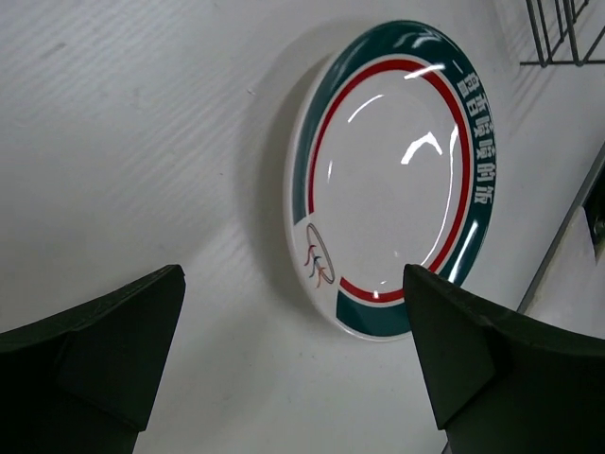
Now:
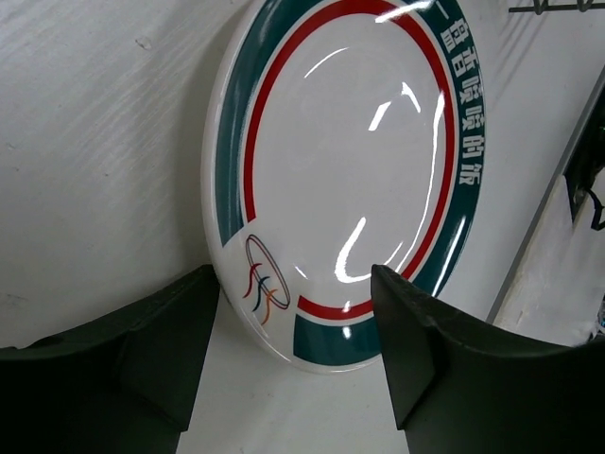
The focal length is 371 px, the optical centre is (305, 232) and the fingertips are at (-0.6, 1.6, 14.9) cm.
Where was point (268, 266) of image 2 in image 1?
[320, 249]
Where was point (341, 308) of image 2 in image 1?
[372, 293]
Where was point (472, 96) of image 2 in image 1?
[484, 132]
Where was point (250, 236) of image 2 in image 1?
[309, 224]
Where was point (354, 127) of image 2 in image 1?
[389, 153]
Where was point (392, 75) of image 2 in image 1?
[418, 114]
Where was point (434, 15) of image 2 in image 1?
[451, 71]
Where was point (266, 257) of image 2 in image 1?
[319, 242]
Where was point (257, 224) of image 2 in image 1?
[314, 217]
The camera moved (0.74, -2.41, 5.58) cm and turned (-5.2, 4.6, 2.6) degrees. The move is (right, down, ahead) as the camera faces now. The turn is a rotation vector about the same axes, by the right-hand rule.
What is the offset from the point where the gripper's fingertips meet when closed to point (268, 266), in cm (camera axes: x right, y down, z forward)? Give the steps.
In image 1: (320, 249)
Lens distortion: small
Without the rotation = (320, 249) rotated by (5.2, -4.6, -2.6) degrees = (290, 215)
Shift in y = 215 - 266 = -51 px
Pixels from centre = 215 - 232 = -17 px
Depth = (focal length * move down - pixels from centre * move ahead) / shift = (371 * (-2.41) - (-17) * 5.58) / (-51) = (-894.11 - (-94.86)) / (-51) = -799.25 / (-51) = 15.7 cm
Right of the camera = (x - centre x) * depth / focal length = (268 - 305) * 15.7 / 371 = -1.6 cm
Down from the camera = (y - centre y) * depth / focal length = (266 - 232) * 15.7 / 371 = 1.4 cm
Offset = (right, down, depth) - fingertips = (-1.6, 1.4, 15.7) - (-0.6, 1.6, 14.9) = (-1.0, -0.2, 0.8) cm
Would closing now pinch that exact spot? maybe
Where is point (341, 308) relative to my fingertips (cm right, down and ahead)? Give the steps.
In image 1: (372, 293)
Lens distortion: small
Without the rotation = (372, 293) rotated by (5.2, -4.6, -2.6) degrees = (343, 256)
Shift in y = 256 - 308 = -52 px
Pixels from centre = 256 - 232 = 24 px
Depth = (focal length * move down - pixels from centre * move ahead) / shift = (371 * (-2.41) - 24 * 5.58) / (-52) = (-894.11 - 133.92) / (-52) = -1028.03 / (-52) = 19.8 cm
Right of the camera = (x - centre x) * depth / focal length = (341 - 305) * 19.8 / 371 = 1.9 cm
Down from the camera = (y - centre y) * depth / focal length = (308 - 232) * 19.8 / 371 = 4.1 cm
Offset = (right, down, depth) - fingertips = (1.9, 4.1, 19.8) - (-0.6, 1.6, 14.9) = (2.5, 2.5, 4.9) cm
Would closing now pinch that exact spot? no
